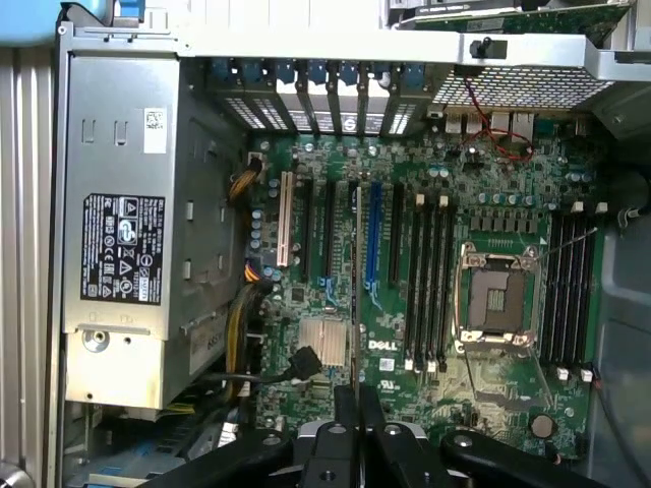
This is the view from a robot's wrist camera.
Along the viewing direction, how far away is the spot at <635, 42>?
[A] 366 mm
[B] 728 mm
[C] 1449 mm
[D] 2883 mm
A
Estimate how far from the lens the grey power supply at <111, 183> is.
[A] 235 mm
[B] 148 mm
A
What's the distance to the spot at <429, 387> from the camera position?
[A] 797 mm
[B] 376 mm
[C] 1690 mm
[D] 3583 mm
B
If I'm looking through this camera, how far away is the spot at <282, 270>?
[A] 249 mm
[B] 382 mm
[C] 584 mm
B
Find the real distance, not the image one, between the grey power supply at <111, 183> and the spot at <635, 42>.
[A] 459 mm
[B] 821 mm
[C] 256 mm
A
